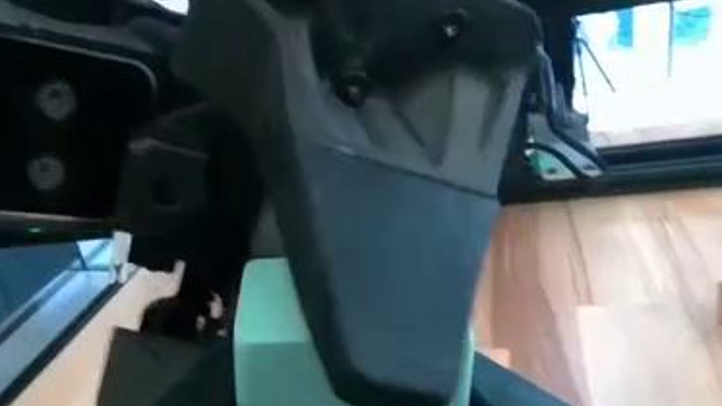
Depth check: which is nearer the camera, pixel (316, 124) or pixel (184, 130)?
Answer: Pixel (316, 124) is closer.
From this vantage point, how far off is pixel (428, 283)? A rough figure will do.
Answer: 8 centimetres, roughly.
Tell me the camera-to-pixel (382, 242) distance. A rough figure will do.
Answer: That's 8 centimetres.
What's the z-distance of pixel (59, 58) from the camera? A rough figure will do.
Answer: Looks like 13 centimetres.
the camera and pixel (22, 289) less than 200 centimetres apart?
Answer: No
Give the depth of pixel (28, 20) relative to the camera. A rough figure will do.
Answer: Estimated at 13 centimetres.
